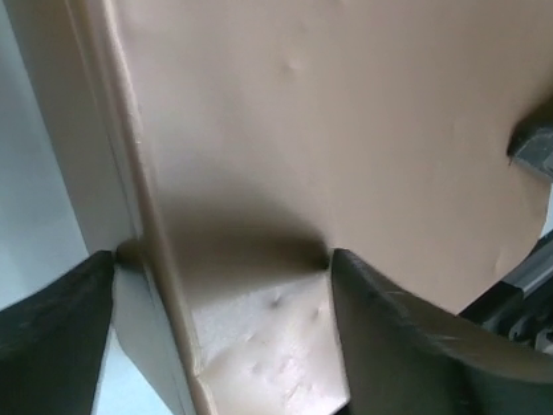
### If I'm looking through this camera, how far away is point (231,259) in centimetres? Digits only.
12.8

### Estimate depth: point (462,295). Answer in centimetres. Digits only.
21.3

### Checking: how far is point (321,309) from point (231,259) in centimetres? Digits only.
3.8

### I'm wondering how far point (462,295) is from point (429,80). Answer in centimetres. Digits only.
9.5

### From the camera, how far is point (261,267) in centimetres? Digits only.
13.5

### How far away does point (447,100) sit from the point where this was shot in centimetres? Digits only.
17.0

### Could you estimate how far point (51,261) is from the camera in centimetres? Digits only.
16.2

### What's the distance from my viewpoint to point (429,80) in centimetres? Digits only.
16.0

